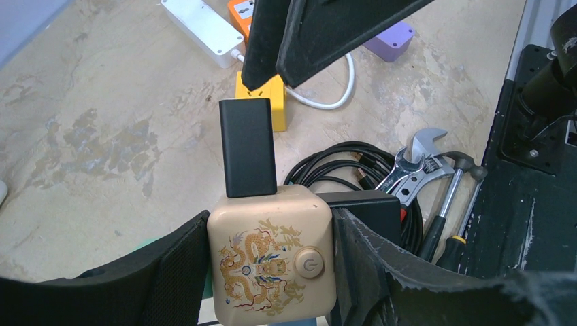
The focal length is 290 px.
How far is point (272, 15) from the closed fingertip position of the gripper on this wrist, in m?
0.123

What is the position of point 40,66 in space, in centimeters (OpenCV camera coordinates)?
(-39.4, -15.4, 45.1)

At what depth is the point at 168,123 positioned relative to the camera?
406 millimetres

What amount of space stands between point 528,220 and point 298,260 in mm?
344

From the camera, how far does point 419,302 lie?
61 millimetres

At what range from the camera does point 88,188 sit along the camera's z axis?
1.223 feet

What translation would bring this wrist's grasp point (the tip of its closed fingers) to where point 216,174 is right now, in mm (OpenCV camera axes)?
(-91, -13, 227)

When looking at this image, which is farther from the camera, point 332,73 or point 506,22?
point 506,22

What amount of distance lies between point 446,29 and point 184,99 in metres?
0.419

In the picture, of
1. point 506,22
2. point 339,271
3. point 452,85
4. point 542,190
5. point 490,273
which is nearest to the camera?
point 339,271

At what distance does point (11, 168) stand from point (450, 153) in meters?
0.567

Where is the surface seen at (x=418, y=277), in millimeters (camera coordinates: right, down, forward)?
(31, 28, 72)

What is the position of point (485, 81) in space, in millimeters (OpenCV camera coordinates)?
(278, -121, 419)

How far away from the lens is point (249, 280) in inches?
4.87

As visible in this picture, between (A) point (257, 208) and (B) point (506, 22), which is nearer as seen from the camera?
(A) point (257, 208)

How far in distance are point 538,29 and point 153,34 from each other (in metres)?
0.610

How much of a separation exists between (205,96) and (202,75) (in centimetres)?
3.8

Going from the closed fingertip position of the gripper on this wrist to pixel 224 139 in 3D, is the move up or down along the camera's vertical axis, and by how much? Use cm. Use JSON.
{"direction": "up", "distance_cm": 3.7}

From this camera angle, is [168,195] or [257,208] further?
[168,195]

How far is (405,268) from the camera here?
0.079m

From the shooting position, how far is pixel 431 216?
0.346 m

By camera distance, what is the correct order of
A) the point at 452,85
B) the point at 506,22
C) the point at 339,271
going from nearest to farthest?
1. the point at 339,271
2. the point at 452,85
3. the point at 506,22

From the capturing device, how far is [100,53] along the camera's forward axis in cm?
45.8

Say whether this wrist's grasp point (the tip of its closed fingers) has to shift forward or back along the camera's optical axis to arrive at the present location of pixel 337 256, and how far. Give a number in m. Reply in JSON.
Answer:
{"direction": "back", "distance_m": 0.023}

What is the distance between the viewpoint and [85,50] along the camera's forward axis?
1.515ft

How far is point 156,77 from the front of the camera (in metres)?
0.437

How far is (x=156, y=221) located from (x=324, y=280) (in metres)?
0.289
